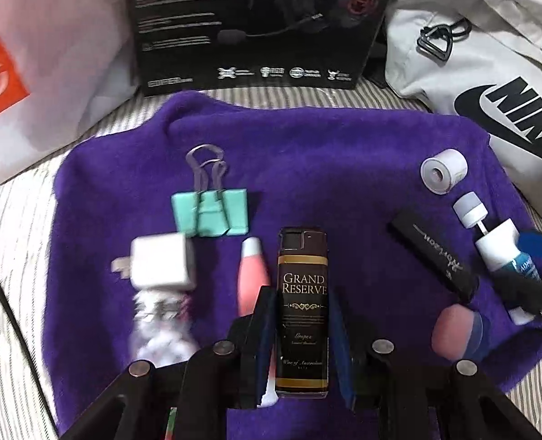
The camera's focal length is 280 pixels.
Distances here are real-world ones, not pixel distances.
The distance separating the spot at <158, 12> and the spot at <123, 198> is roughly 6 in.
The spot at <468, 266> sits 6 in from the camera.
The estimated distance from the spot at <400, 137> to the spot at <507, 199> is 4 in.
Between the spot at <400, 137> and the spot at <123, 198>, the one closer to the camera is the spot at <123, 198>.
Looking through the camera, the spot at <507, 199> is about 7 in away.
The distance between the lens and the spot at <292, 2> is 7 in.
